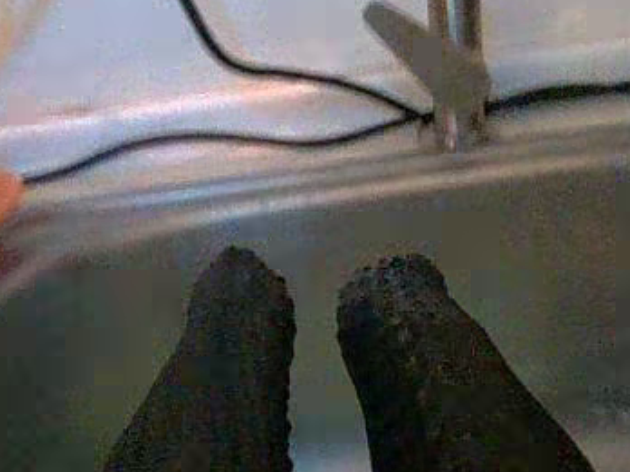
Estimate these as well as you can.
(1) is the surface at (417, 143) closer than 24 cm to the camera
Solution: No.
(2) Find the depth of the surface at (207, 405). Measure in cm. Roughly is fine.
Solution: 7
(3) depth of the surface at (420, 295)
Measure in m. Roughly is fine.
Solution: 0.09
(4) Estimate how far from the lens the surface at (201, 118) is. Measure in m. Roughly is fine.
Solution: 0.44
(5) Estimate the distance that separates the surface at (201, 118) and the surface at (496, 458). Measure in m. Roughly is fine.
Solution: 0.39
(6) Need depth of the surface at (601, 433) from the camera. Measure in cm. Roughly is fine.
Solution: 40
